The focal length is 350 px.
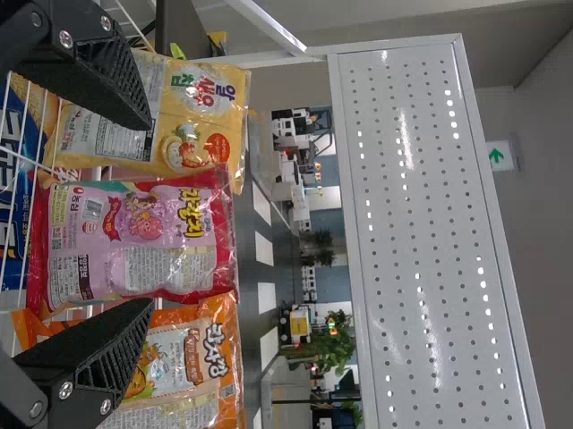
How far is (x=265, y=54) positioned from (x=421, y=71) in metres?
0.22

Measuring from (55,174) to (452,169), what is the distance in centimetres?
49.8

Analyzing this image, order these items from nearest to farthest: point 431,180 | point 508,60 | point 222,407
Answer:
point 222,407, point 431,180, point 508,60

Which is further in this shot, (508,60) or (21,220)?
(508,60)

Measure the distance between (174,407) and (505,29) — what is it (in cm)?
225.6

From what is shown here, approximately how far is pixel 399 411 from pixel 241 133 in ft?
1.32

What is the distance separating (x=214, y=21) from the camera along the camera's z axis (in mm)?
1923

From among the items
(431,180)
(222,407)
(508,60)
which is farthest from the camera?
(508,60)

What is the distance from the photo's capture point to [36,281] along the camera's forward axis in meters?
0.37

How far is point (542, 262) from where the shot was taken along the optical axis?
2110mm

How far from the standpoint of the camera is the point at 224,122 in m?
0.48

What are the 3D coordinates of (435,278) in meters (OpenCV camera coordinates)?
(0.174, 0.080, 0.423)

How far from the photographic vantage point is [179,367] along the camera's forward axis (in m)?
0.36

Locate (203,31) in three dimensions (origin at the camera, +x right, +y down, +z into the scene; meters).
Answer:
(-0.412, -0.862, 1.663)

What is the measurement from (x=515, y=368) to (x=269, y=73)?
2.12m

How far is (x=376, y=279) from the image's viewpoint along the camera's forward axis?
42.8 centimetres

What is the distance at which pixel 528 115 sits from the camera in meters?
2.23

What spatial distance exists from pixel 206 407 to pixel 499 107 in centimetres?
271.3

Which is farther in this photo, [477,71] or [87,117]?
[477,71]

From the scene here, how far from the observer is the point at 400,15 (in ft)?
5.76

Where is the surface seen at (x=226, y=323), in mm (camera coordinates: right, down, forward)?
(-73, 125, 398)

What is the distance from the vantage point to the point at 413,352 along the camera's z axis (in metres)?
0.41
